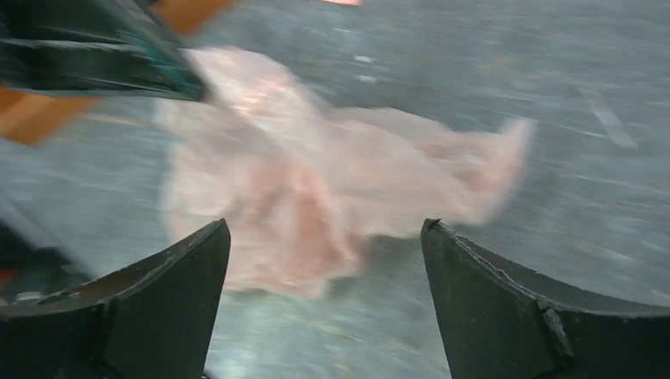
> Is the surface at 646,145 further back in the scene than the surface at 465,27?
nope
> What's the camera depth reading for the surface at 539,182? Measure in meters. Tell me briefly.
Estimated at 0.331 metres.
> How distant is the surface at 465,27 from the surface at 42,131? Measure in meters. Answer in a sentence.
That's roughly 0.510 metres.
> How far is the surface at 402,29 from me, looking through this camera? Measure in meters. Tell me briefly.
Depth: 0.395 metres.
